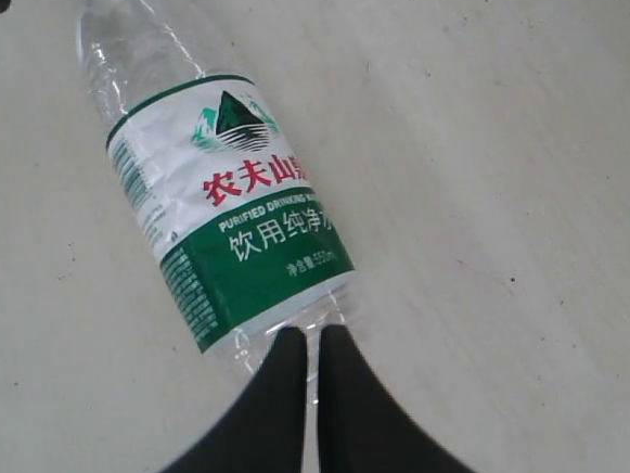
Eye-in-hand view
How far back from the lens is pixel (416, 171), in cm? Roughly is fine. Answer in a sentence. Pixel (416, 171) is at a depth of 24 cm.
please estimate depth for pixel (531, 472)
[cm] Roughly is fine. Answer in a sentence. The distance from the camera to pixel (531, 472) is 22 cm.
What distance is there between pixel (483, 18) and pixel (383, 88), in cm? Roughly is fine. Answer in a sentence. From pixel (483, 18) to pixel (383, 88) it is 6 cm.
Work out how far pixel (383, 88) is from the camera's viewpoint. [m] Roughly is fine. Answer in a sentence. In this image, the depth of pixel (383, 88) is roughly 0.25 m.
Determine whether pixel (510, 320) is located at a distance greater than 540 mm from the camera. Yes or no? No
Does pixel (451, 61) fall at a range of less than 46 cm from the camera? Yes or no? Yes
